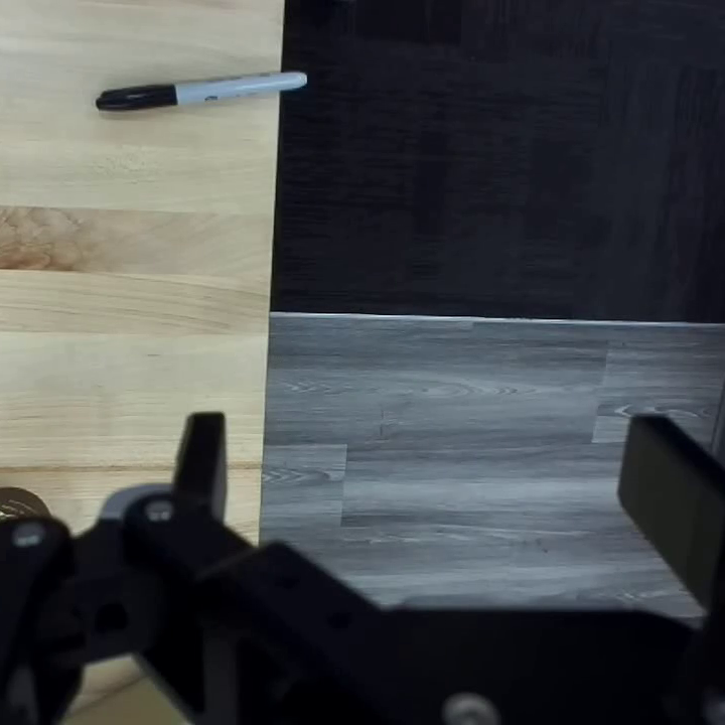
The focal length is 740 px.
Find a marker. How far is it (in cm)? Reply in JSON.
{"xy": [196, 92], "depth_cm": 47.6}
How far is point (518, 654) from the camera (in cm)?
8.8
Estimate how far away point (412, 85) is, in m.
1.385
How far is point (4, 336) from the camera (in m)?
0.512
